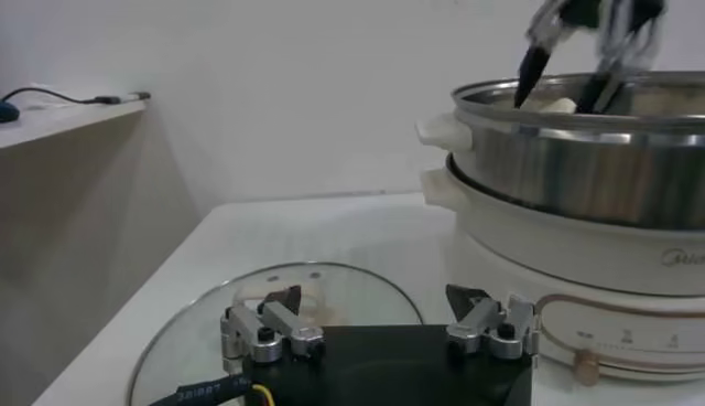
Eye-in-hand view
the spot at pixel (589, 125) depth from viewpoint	22.9 cm.
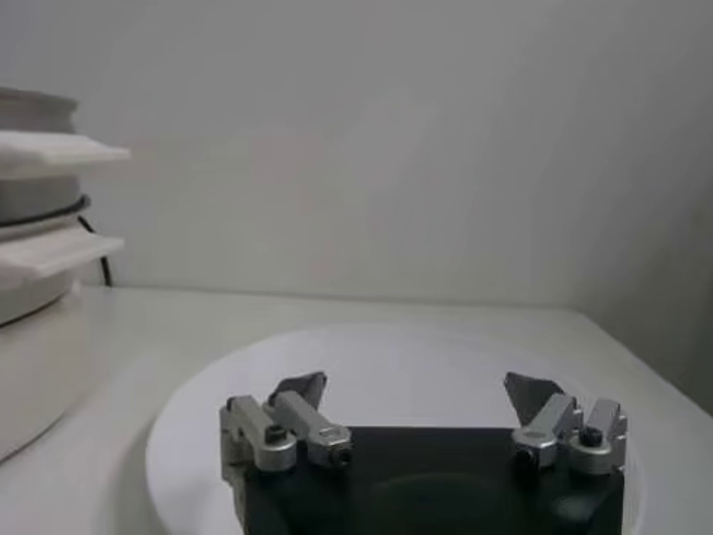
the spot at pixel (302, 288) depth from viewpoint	63.4 cm.
